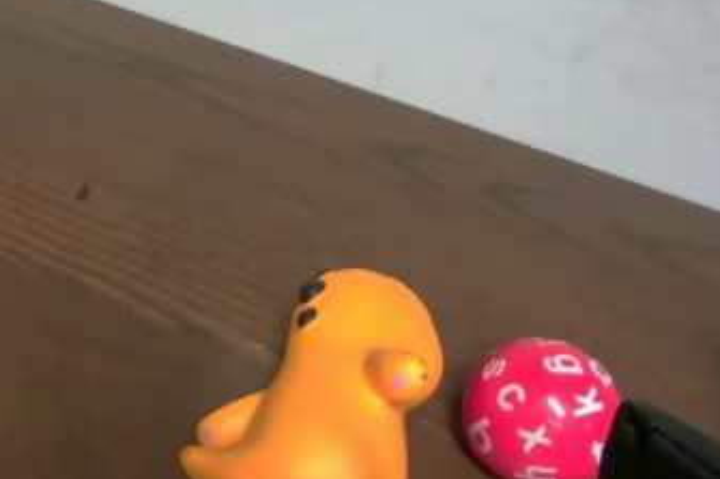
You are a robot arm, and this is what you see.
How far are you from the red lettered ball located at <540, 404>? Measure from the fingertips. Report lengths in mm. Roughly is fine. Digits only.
224
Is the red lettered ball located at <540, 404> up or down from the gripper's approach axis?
down
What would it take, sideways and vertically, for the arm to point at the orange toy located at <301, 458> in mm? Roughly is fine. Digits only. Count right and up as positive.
13, -101
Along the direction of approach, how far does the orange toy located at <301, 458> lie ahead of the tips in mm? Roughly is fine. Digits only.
91
